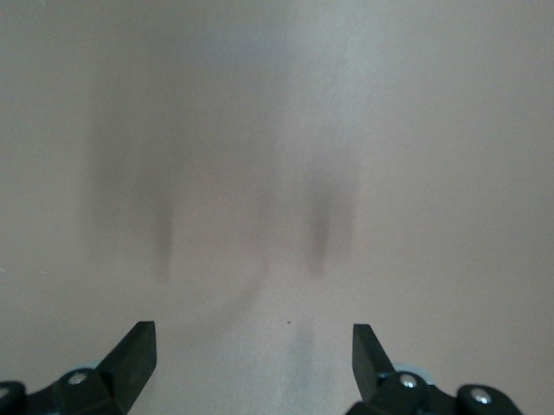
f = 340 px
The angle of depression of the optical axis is 87 deg.
